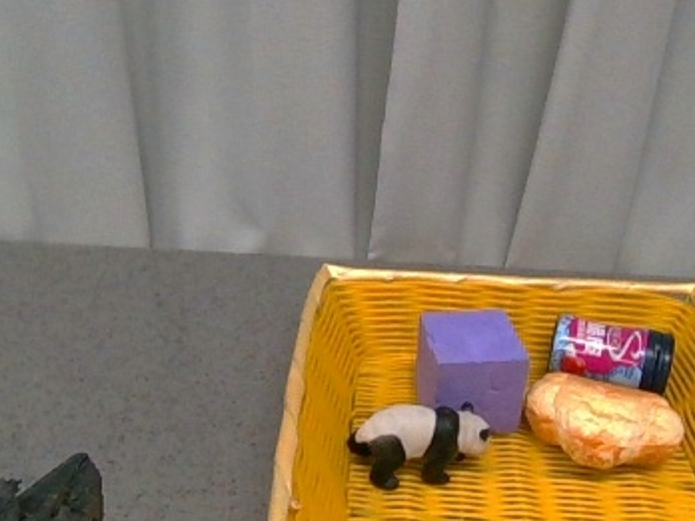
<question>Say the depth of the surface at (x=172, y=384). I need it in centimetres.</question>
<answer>It's 56.0 centimetres away.</answer>
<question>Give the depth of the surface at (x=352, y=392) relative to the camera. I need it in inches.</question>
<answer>Roughly 21.6 inches.</answer>
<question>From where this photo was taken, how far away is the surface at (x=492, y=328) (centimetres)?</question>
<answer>It's about 51.4 centimetres away.</answer>
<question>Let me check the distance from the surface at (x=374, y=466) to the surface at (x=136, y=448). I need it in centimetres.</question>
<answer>The distance is about 15.5 centimetres.</answer>
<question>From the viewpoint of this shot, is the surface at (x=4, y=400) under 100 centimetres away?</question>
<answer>Yes.</answer>
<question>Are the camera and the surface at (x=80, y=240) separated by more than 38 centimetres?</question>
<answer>Yes.</answer>
